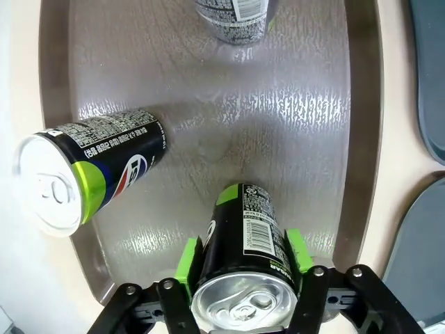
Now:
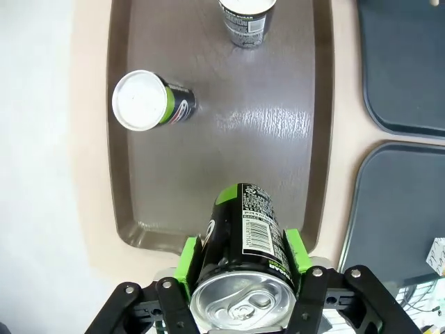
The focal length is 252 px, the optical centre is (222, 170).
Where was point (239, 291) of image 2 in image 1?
moved
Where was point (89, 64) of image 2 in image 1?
[28, 87]
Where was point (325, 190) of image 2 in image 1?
[357, 252]
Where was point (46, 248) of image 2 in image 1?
[31, 289]
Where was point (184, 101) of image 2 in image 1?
[134, 158]
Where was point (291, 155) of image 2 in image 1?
[313, 206]
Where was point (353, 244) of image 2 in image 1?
hidden
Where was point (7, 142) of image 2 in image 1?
out of view
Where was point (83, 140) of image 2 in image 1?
hidden
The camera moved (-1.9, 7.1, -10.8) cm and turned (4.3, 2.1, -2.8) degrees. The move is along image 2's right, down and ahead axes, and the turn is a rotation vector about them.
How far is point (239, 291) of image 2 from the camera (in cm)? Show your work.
In image 1: it moved, so can't triangulate
Estimated depth ≈ 9.7 cm
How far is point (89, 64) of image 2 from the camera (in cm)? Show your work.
In image 1: (28, 87)
Lens distortion: too large to triangulate
Estimated depth ≈ 31.4 cm
